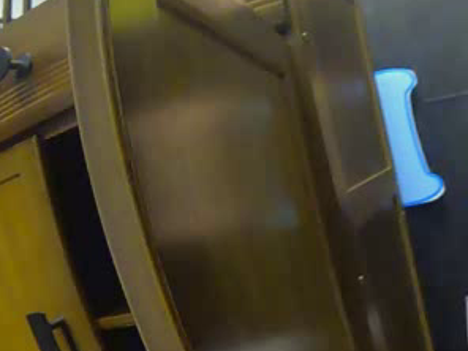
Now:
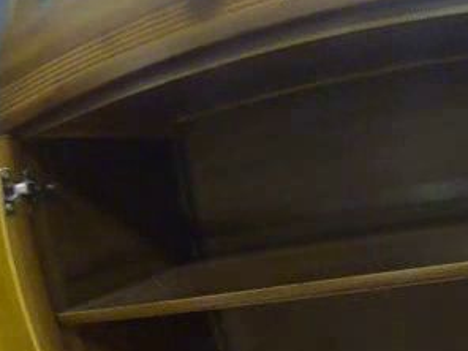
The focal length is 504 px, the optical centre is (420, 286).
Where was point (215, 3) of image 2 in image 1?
[34, 88]
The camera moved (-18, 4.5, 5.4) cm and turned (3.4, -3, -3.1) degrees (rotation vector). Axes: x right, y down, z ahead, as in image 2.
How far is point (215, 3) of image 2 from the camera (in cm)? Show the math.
Same point in image 1: (34, 88)
Lens distortion: too large to triangulate
Estimated depth ≈ 33.0 cm
